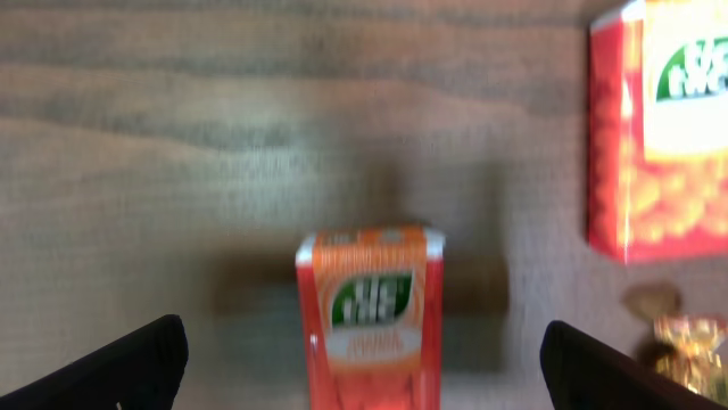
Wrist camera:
(1) Must the jaws be moved left so they line up with the gold-wrapped candy at <694, 334>? Return JSON.
Solution: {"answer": false}
(2) Before approaching the orange mint box at <370, 269>, how far must I move horizontally and vertically to be lined up? [centimetres] Return JSON. Positive means right and up.
Solution: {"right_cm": 0, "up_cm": 2}
(3) If the gripper moves 3 cm in the direction it points, is it still short of the gold-wrapped candy at <694, 334>, or not? Return JSON.
Solution: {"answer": false}
